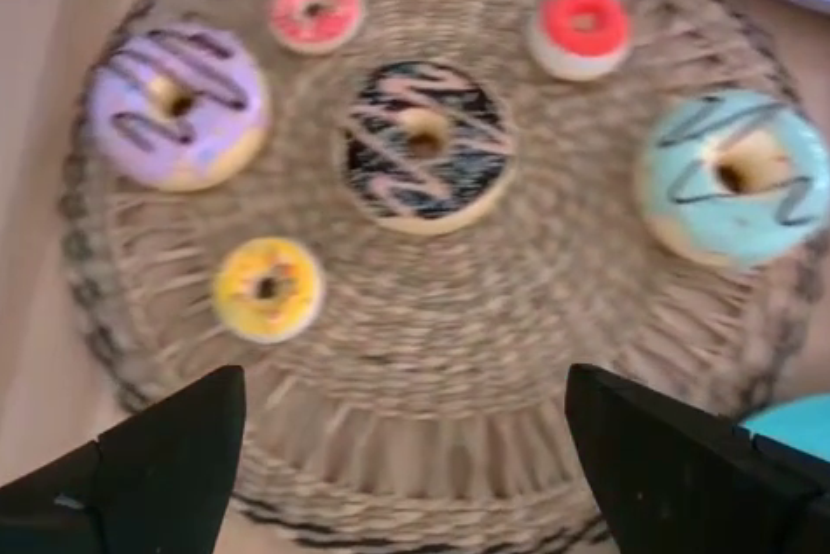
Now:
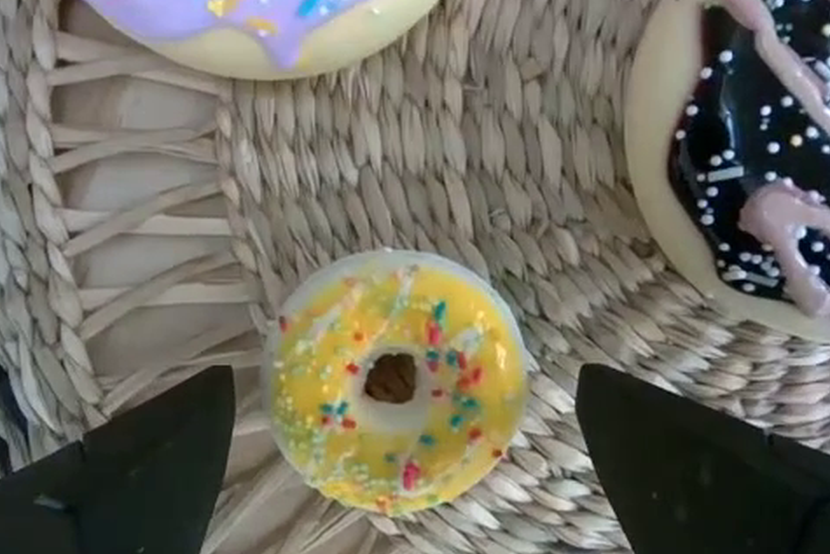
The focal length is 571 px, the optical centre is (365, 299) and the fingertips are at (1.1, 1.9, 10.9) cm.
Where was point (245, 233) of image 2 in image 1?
[202, 252]
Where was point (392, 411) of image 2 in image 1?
[266, 300]
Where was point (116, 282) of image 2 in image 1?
[151, 283]
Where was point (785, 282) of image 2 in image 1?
[390, 207]
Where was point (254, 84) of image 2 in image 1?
[196, 193]
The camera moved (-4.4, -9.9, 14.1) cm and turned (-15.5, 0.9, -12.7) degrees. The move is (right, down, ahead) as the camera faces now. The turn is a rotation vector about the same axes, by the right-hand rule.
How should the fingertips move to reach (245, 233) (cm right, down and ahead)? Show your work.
Match in image 1: (202, 252)
Lens distortion: small
Without the rotation = (202, 252) rotated by (15.5, -0.9, 12.7) degrees = (214, 50)
Parallax in y = 50 - 233 = -183 px
Pixels from centre = 50 - 299 = -249 px
Depth = (focal length · move down - pixels from centre · move ahead) / parallax = (571 · (-9.9) - (-249) · 14.1) / (-183) = (-5652.9 - (-3510.9)) / (-183) = -2142 / (-183) = 11.7 cm
Right of the camera = (x - centre x) · depth / focal length = (245 - 365) · 11.7 / 571 = -2.5 cm
Down from the camera = (y - centre y) · depth / focal length = (233 - 299) · 11.7 / 571 = -1.4 cm
From the fingertips = (right, down, depth) - fingertips = (-2.5, -1.4, 11.7) - (1.1, 1.9, 10.9) = (-3.6, -3.3, 0.8) cm
Between the fingers? no
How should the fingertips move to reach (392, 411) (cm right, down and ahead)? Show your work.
Match in image 1: (266, 300)
Lens distortion: small
Without the rotation = (266, 300) rotated by (15.5, -0.9, 12.7) degrees = (272, 118)
Parallax in y = 118 - 411 = -293 px
Pixels from centre = 118 - 299 = -181 px
Depth = (focal length · move down - pixels from centre · move ahead) / parallax = (571 · (-9.9) - (-181) · 14.1) / (-293) = (-5652.9 - (-2552.1)) / (-293) = -3100.8 / (-293) = 10.6 cm
Right of the camera = (x - centre x) · depth / focal length = (392 - 365) · 10.6 / 571 = 0.5 cm
Down from the camera = (y - centre y) · depth / focal length = (411 - 299) · 10.6 / 571 = 2.1 cm
From the fingertips = (right, down, depth) - fingertips = (0.5, 2.1, 10.6) - (1.1, 1.9, 10.9) = (-0.6, 0.2, -0.3) cm
Between the fingers? yes
